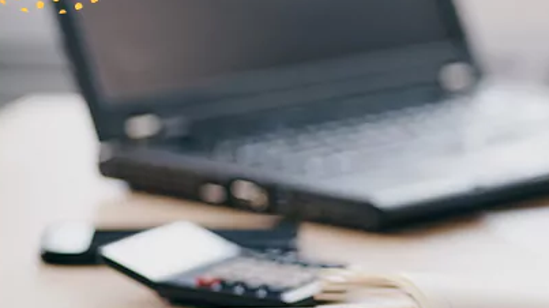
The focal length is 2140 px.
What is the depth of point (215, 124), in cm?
139.1
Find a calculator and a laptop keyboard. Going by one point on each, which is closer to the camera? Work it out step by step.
Calculator: pixel (214, 269), depth ≈ 116.0 cm
Laptop keyboard: pixel (395, 134), depth ≈ 139.8 cm
Compare the depths: 116.0 < 139.8
Closer to the camera: calculator
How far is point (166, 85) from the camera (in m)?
1.37
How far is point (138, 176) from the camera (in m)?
1.35
